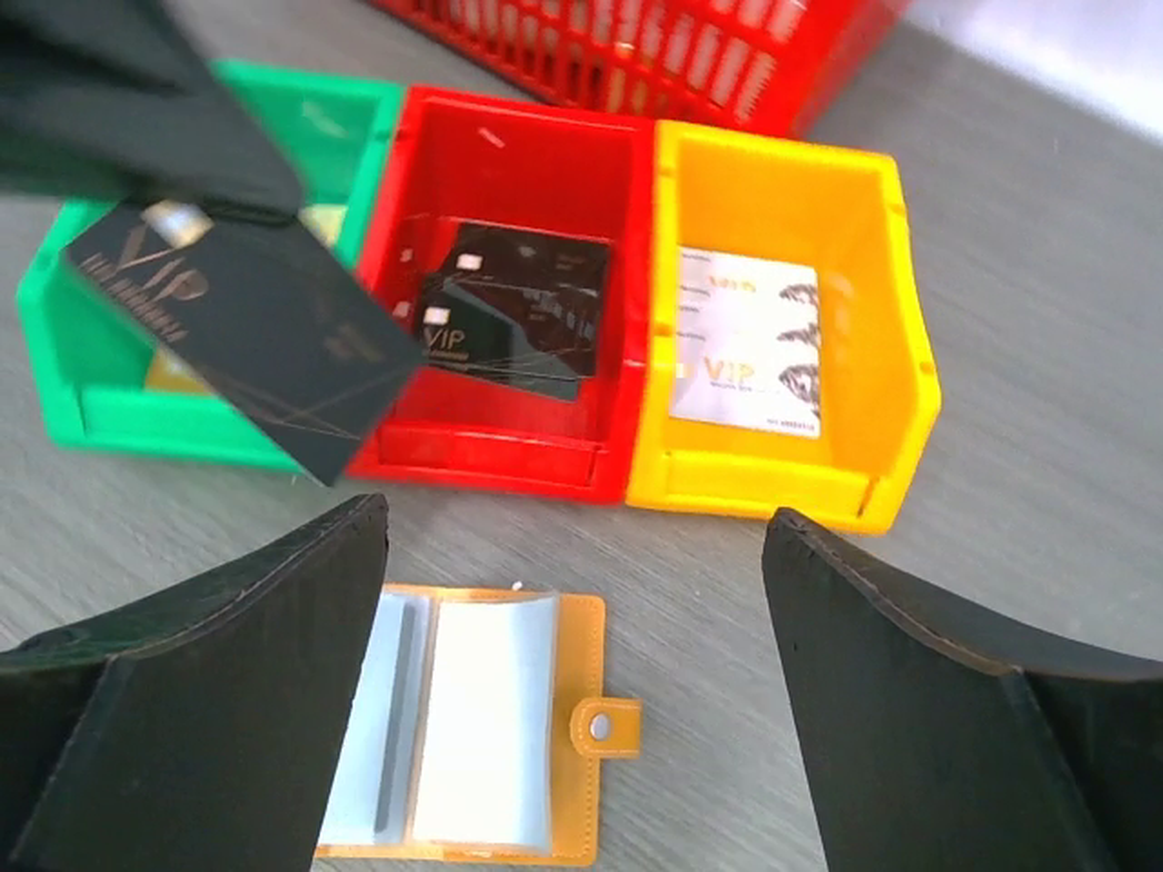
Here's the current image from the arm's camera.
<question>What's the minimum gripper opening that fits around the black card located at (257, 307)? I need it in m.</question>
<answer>0.046 m</answer>
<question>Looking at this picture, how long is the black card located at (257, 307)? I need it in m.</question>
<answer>0.076 m</answer>
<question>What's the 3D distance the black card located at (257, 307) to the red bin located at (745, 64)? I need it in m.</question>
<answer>0.261 m</answer>
